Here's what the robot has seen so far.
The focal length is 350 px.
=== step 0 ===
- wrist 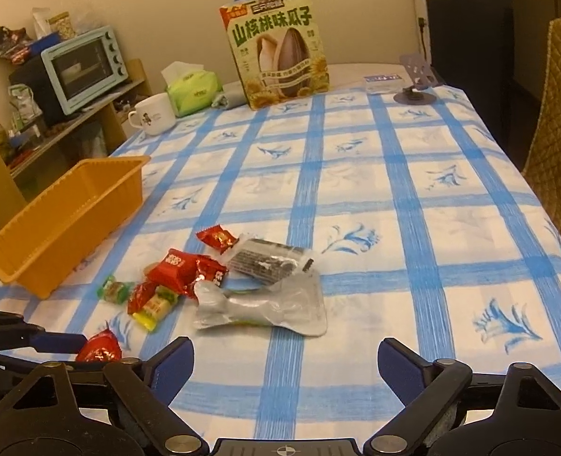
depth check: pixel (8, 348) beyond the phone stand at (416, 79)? No.
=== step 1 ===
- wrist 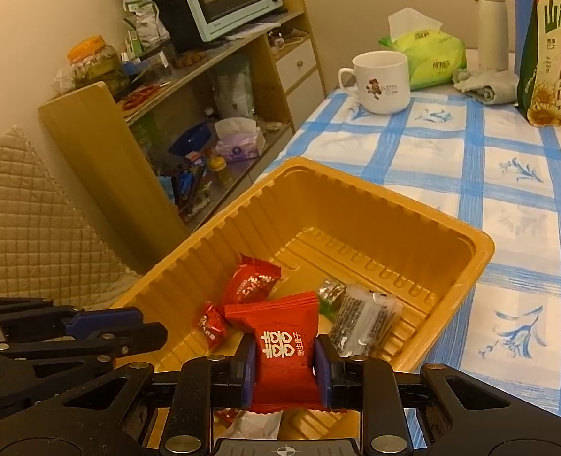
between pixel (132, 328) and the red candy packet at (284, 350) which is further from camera pixel (132, 328)
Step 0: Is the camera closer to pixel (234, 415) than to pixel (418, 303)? Yes.
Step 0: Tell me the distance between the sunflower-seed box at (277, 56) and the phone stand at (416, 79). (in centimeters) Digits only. 28.4
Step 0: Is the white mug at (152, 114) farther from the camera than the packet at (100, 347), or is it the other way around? white mug
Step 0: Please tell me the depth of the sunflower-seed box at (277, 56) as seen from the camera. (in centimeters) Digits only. 67.4
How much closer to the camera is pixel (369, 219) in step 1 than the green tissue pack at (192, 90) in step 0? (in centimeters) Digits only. 52.2
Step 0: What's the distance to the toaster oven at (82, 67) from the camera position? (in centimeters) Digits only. 120.2
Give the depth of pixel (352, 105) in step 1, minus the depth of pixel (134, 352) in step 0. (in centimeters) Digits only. 25.4
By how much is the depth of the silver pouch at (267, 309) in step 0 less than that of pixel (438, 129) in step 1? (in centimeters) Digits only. 16.6
